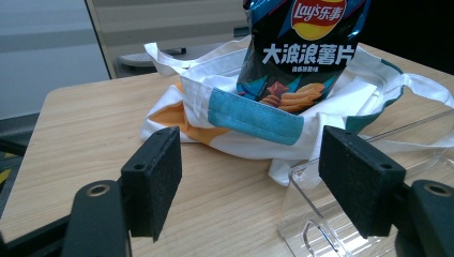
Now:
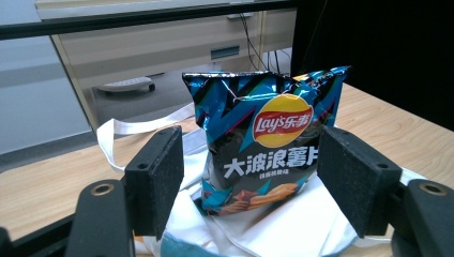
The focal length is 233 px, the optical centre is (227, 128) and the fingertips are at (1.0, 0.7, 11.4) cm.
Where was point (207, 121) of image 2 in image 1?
[253, 3]
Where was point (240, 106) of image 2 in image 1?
out of view
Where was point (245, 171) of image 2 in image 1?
[281, 60]
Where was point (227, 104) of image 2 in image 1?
out of view
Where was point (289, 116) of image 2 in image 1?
[324, 5]
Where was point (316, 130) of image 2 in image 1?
[346, 28]
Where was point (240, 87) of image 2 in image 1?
out of view
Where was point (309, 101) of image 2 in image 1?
out of view
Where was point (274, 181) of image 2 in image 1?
[304, 78]
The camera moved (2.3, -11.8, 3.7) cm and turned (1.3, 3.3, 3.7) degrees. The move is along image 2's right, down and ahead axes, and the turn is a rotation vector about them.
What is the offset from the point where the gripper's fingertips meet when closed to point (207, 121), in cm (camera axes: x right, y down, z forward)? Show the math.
In image 1: (253, 3)
Lens distortion: small
With the camera's turn undone = (253, 3) rotated by (-1.3, -3.3, -3.7) degrees = (231, 9)
Shift in y = 9 - 121 = -112 px
Pixels from centre = 9 - 128 = -119 px
Depth = (focal length · move down - pixels from centre · move ahead) / shift = (233 · (-11.8) - (-119) · 3.7) / (-112) = (-2749.4 - (-440.3)) / (-112) = -2309.1 / (-112) = 20.6 cm
Right of the camera = (x - centre x) · depth / focal length = (207 - 227) · 20.6 / 233 = -1.8 cm
Down from the camera = (y - centre y) · depth / focal length = (121 - 128) · 20.6 / 233 = -0.6 cm
Offset = (right, down, depth) - fingertips = (-1.8, -0.6, 20.6) - (1.0, 0.7, 11.4) = (-2.8, -1.3, 9.2) cm
If I closed now, would that point be between the fingertips? no
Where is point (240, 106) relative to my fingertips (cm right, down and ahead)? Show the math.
In image 1: out of view, so can't triangulate
Estimated depth ≈ 19.8 cm
Right of the camera = (x - centre x) · depth / focal length = (240 - 227) · 19.8 / 233 = 1.1 cm
Down from the camera = (y - centre y) · depth / focal length = (106 - 128) · 19.8 / 233 = -1.9 cm
Offset = (right, down, depth) - fingertips = (1.1, -1.9, 19.8) - (1.0, 0.7, 11.4) = (0.1, -2.6, 8.4) cm
If I closed now, would that point be between the fingertips? no
